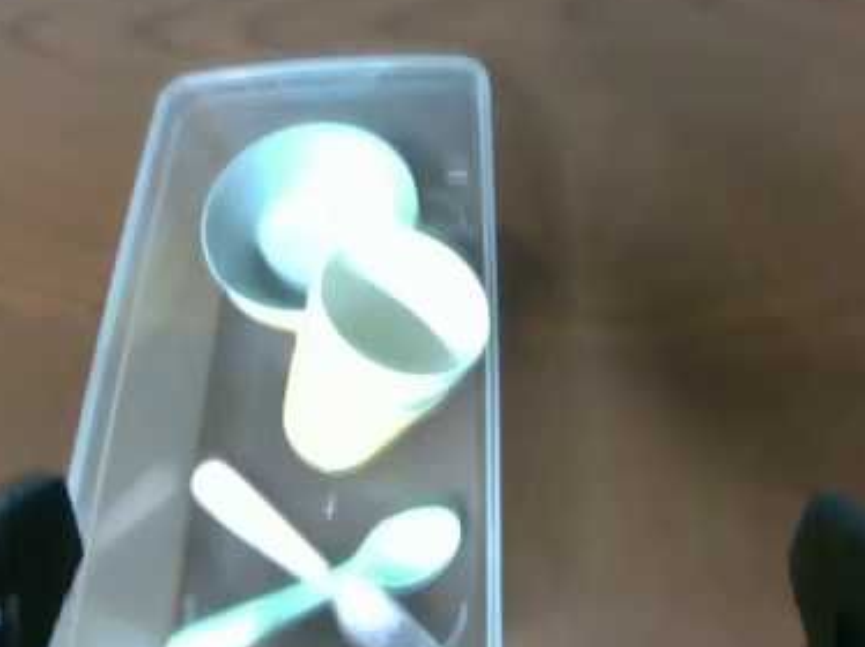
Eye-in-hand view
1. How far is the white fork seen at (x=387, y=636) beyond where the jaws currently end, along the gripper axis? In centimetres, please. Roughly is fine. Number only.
19
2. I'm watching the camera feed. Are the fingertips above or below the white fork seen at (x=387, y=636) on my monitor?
above
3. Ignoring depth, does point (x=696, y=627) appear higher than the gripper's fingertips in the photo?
no
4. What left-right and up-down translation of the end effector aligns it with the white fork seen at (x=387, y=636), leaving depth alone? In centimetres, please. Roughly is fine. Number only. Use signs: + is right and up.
(-2, -25)
